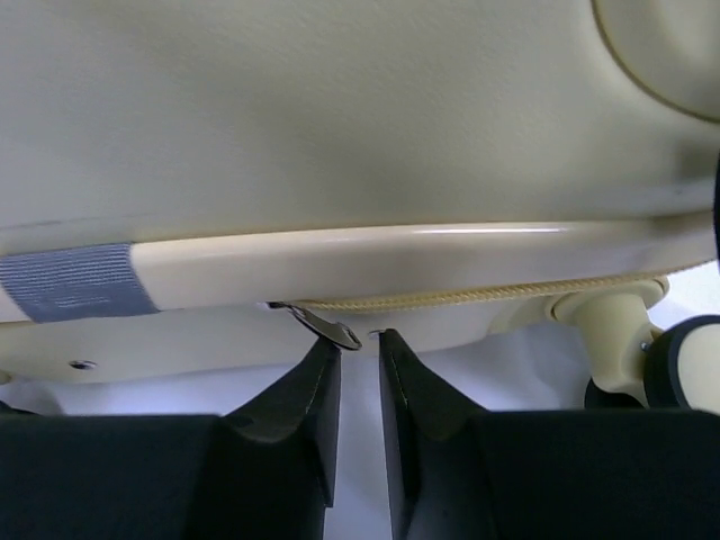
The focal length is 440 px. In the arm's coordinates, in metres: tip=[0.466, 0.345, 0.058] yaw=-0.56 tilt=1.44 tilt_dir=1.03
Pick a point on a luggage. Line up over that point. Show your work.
Luggage: pixel (339, 113)
Where the gripper would land: (360, 338)
Error right in the image ≈ 0.012 m (measured parallel to the ground, though from here the point appears left of the landing spot)
Error up in the image ≈ -0.006 m (measured parallel to the ground, though from here the point appears above the landing spot)
Image right, in the arm's axes = (cos(yaw), sin(yaw)) = (cos(-0.56), sin(-0.56)) = (0.847, -0.531)
Image up, in the arm's axes = (-sin(yaw), cos(yaw)) = (0.531, 0.847)
Move = error right · image right + error up · image up = 0.012 · (0.847, -0.531) + (-0.006) · (0.531, 0.847) = (0.007, -0.011) m
New position = tip + move = (0.466, 0.345) + (0.007, -0.011) = (0.473, 0.334) m
Length of the move = √(0.007² + (-0.011)²) = 0.013 m
Lined up to begin with (within 0.02 m)? 0.013 < 0.02, so yes
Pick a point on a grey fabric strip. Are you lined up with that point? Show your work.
Grey fabric strip: pixel (73, 282)
Where the gripper would land: (360, 338)
Error right in the image ≈ -0.048 m
Error up in the image ≈ -0.016 m (measured parallel to the ground, though from here the point appears above the landing spot)
Image right, in the arm's axes = (cos(yaw), sin(yaw)) = (cos(-0.56), sin(-0.56)) = (0.847, -0.531)
Image up, in the arm's axes = (-sin(yaw), cos(yaw)) = (0.531, 0.847)
Move = error right · image right + error up · image up = -0.048 · (0.847, -0.531) + (-0.016) · (0.531, 0.847) = (-0.049, 0.012) m
New position = tip + move = (0.466, 0.345) + (-0.049, 0.012) = (0.417, 0.357) m
Length of the move = √((-0.049)² + 0.012²) = 0.050 m
Lined up (within 0.02 m)? 0.050 ≥ 0.02, so no
